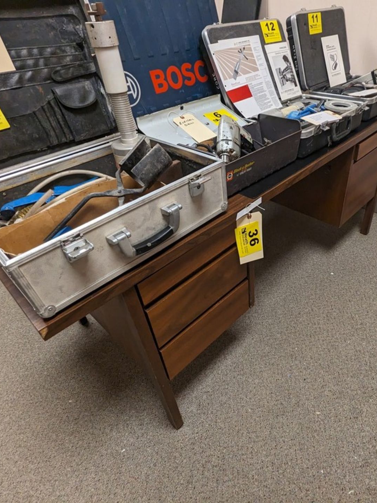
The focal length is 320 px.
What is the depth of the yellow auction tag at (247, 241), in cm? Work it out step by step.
Opposite edges: (248, 213), (250, 262)
Actual size ~ 13.5 cm
Size in pixels = sqrt((250 - 248)**2 + (262 - 213)**2) = 49 px
Depth = focal length * actual size / size in pixels = 320 * 13.5 / 49 = 88.2 cm
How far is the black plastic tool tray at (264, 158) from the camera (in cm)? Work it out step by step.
Opposite edges: (225, 167), (300, 125)
Actual size ~ 24.0 cm
Size in pixels = sqrt((300 - 225)**2 + (167 - 125)**2) = 86 px
Depth = focal length * actual size / size in pixels = 320 * 24.0 / 86 = 89.3 cm
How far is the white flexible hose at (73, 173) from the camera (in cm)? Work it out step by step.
Opposite edges: (27, 195), (112, 177)
Actual size ~ 22.0 cm
Size in pixels = sqrt((112 - 27)**2 + (195 - 177)**2) = 87 px
Depth = focal length * actual size / size in pixels = 320 * 22.0 / 87 = 80.9 cm
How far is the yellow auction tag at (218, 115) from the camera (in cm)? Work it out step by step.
Opposite edges: (203, 114), (238, 118)
Actual size ~ 12.0 cm
Size in pixels = sqrt((238 - 203)**2 + (118 - 114)**2) = 35 px
Depth = focal length * actual size / size in pixels = 320 * 12.0 / 35 = 109.7 cm
